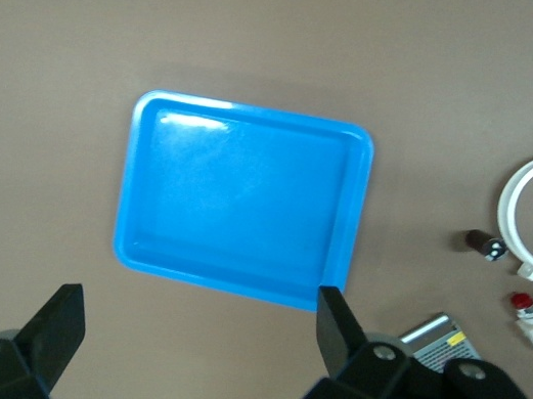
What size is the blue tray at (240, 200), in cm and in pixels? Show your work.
Real size ~ 33.4 cm
Edge pixels: (124, 175), (358, 222)
Size in pixels = sqrt((358 - 124)**2 + (222 - 175)**2) = 239 px
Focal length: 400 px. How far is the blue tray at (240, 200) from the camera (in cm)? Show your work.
Depth = focal length * real size / size in pixels = 400 * 33.4 / 239 = 55.9 cm
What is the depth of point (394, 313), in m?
0.567
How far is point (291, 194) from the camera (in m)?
0.571
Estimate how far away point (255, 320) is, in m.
0.592
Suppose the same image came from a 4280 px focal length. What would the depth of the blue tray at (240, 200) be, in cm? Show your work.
Depth = focal length * real size / size in pixels = 4280 * 33.4 / 239 = 598.1 cm
